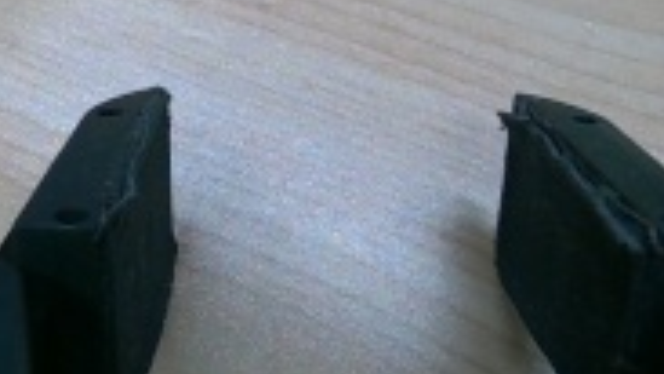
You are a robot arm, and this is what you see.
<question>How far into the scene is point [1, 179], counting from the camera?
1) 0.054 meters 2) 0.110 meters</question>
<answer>2)</answer>
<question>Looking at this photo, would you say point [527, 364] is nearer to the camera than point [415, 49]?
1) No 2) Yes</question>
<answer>2)</answer>
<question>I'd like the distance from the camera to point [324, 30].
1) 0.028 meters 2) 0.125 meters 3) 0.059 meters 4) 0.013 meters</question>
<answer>2)</answer>
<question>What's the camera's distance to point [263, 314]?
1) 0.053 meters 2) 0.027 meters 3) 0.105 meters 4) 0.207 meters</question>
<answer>3)</answer>
